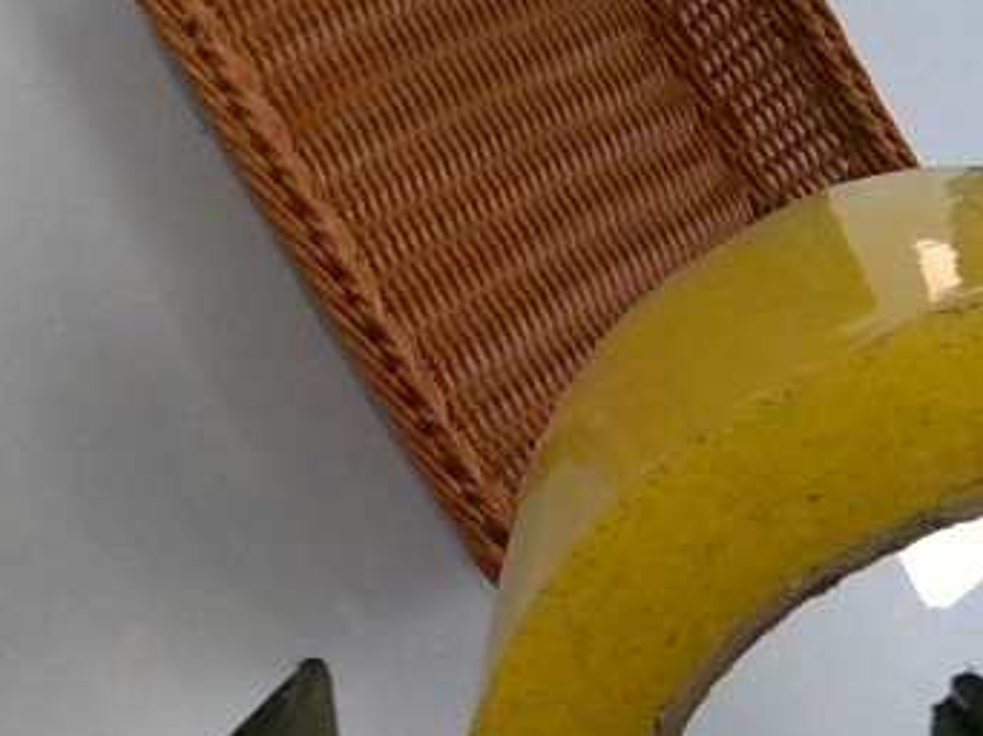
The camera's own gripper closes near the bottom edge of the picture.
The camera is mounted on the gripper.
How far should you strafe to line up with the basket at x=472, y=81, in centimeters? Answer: Left 2.8 centimeters.
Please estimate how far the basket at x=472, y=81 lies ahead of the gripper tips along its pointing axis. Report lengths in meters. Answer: 0.390 meters.
